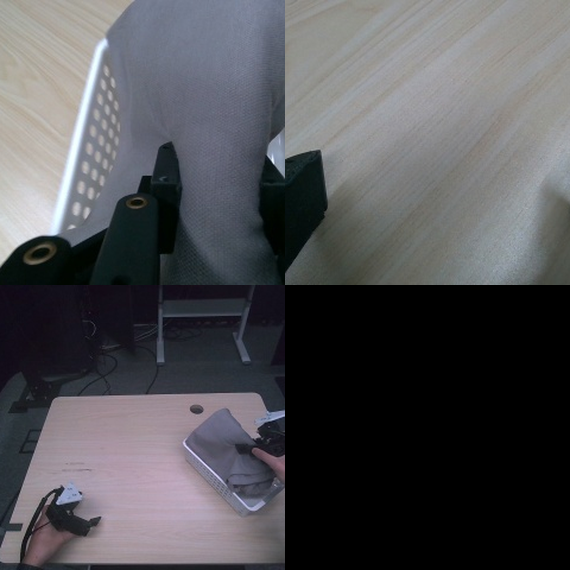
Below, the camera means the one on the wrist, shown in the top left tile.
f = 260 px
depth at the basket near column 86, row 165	19 cm
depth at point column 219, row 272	7 cm
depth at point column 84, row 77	30 cm
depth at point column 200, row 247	7 cm
